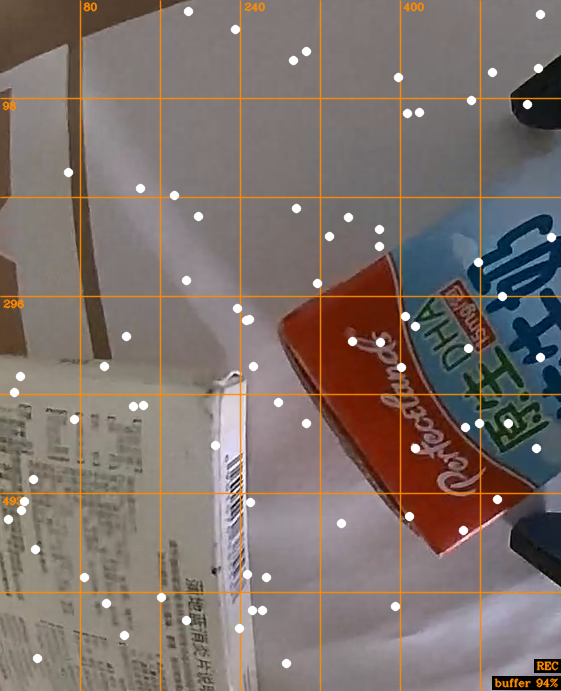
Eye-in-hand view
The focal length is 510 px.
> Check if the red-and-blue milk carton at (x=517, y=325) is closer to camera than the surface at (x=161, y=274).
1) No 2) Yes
2
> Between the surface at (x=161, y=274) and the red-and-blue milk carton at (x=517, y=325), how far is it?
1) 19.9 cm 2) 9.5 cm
2
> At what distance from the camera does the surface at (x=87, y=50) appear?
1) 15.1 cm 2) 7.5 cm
1
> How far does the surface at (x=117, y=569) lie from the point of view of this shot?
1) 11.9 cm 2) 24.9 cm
1
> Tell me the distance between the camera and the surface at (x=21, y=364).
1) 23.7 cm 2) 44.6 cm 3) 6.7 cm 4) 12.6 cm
4
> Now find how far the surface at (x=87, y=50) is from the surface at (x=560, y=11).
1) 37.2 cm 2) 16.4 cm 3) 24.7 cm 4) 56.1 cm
2
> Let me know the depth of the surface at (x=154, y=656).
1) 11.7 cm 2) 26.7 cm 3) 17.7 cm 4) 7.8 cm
1
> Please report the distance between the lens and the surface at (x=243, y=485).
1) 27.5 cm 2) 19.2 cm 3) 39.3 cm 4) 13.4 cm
4
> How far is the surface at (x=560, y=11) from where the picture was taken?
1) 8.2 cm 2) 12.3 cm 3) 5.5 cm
2
